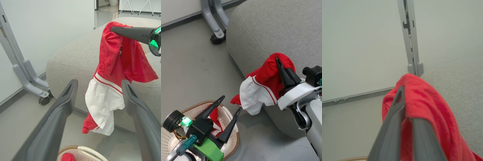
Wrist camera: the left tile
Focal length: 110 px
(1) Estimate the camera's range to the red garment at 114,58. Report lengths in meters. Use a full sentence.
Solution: The distance from the camera to the red garment at 114,58 is 0.208 m.
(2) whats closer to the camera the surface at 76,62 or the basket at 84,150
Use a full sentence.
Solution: When the surface at 76,62 and the basket at 84,150 are compared by distance to the camera, the closer is the basket at 84,150.
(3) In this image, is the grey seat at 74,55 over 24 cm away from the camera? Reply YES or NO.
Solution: YES
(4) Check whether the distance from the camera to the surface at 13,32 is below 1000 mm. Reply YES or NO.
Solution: YES
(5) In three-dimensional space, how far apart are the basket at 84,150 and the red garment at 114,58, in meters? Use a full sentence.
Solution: As the crow flies, the basket at 84,150 to the red garment at 114,58 is 0.335 m.
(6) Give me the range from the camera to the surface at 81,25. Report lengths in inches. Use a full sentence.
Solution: The camera sees the surface at 81,25 at a depth of 43.2 in.
